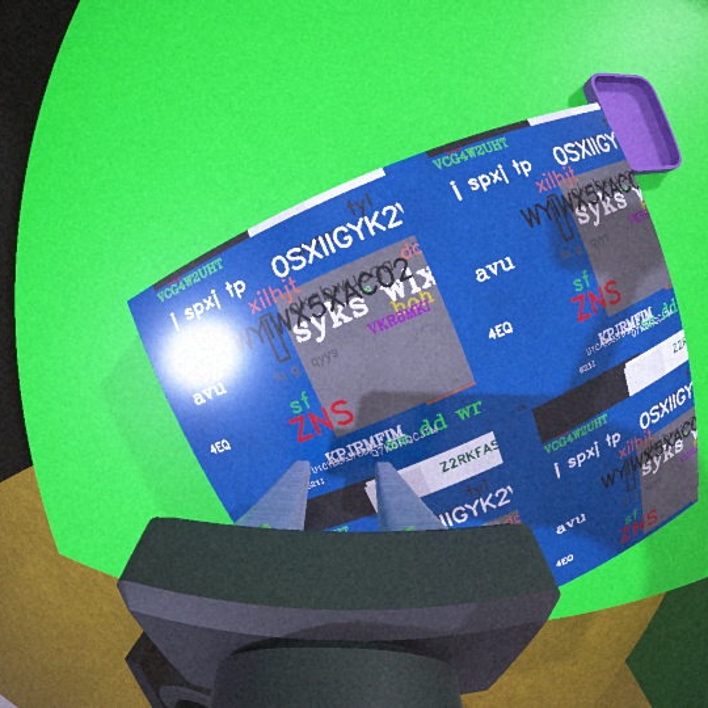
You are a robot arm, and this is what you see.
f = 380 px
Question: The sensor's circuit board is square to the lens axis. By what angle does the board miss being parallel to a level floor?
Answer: about 9 deg

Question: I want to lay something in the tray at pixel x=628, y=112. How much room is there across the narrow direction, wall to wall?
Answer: about 5.1 centimetres

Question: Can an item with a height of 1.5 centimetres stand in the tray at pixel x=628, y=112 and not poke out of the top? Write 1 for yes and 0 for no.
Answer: 0

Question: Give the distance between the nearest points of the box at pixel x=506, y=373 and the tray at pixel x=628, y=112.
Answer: about 2.1 centimetres

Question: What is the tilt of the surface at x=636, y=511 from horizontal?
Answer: about 0 deg

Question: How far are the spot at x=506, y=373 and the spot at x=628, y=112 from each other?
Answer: about 18.8 centimetres

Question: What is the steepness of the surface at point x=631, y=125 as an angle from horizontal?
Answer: about 0 deg

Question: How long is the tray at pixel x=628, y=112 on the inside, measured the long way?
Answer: about 6.0 centimetres

